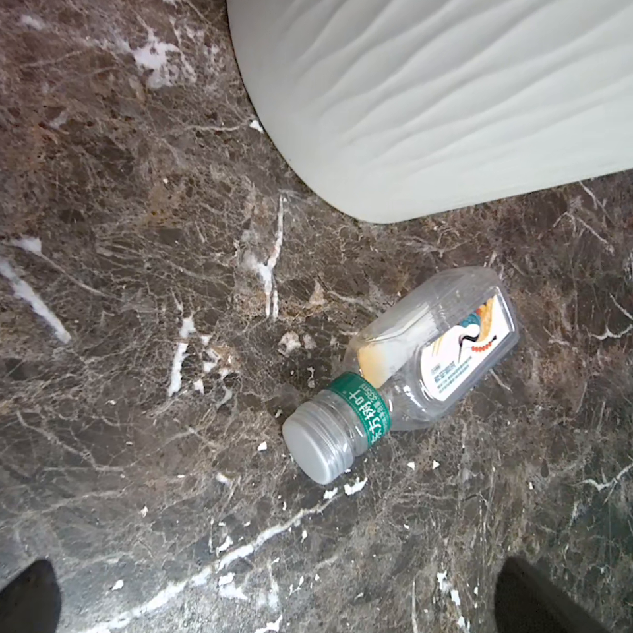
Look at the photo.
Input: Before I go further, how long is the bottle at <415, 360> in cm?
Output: 16.2 cm
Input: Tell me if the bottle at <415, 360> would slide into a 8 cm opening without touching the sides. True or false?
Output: true
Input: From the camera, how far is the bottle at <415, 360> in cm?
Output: 25.1 cm
